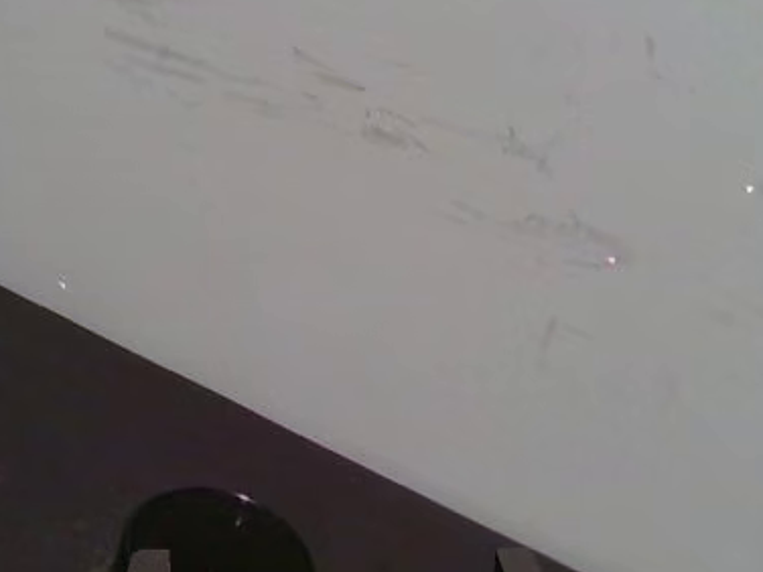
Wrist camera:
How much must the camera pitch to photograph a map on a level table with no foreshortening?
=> 69°.
